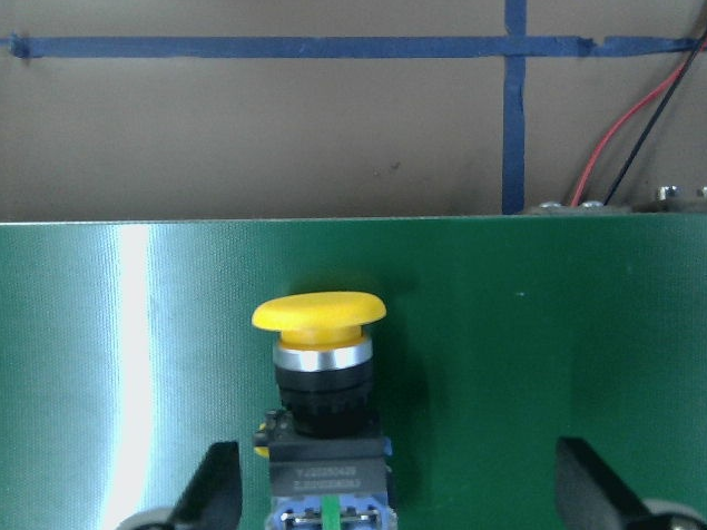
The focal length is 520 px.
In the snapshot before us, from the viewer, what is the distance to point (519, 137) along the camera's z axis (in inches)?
9.59

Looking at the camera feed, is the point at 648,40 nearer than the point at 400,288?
No

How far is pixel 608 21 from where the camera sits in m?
0.24

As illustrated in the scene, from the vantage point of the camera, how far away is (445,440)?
0.17 metres

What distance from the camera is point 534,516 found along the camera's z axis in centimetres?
17.3

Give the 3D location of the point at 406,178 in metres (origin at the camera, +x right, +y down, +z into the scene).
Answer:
(0.025, -0.041, 0.245)

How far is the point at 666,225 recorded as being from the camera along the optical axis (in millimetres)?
172

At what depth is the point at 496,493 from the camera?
173 mm

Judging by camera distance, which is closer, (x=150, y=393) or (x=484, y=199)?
(x=150, y=393)

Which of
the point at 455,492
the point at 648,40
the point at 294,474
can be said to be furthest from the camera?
the point at 648,40

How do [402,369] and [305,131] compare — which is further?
[305,131]

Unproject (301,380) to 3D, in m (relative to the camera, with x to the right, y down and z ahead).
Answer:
(-0.015, 0.033, 0.150)

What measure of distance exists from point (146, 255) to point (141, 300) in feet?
0.05

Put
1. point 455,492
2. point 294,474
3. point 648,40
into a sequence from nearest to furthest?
point 294,474 < point 455,492 < point 648,40

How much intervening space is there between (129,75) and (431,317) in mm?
188

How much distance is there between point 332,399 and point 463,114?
156 mm

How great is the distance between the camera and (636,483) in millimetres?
172

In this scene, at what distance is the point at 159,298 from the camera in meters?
0.18

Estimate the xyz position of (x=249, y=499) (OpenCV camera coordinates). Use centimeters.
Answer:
(-3.5, 7.9, 17.5)

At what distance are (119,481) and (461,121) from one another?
0.671 ft

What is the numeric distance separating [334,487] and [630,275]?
118mm

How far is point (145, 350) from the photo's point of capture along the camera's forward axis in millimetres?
178
